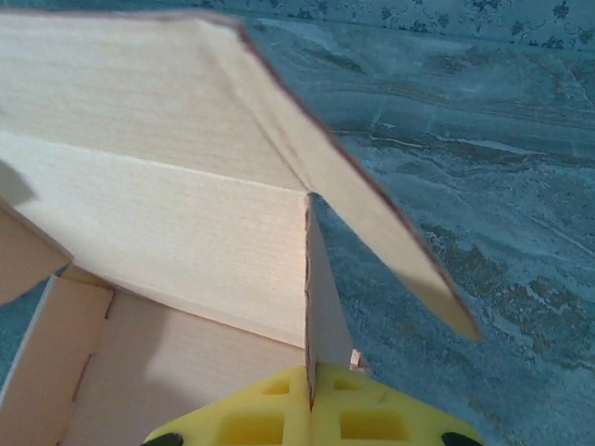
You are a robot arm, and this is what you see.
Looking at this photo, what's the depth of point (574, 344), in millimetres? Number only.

212

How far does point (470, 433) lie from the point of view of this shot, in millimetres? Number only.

62

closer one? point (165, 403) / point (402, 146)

point (165, 403)

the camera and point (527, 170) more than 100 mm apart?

yes

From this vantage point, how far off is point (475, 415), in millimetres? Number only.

201

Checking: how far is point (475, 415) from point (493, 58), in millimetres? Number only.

274

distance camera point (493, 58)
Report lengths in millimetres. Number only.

336

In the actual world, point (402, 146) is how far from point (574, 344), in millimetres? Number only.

161

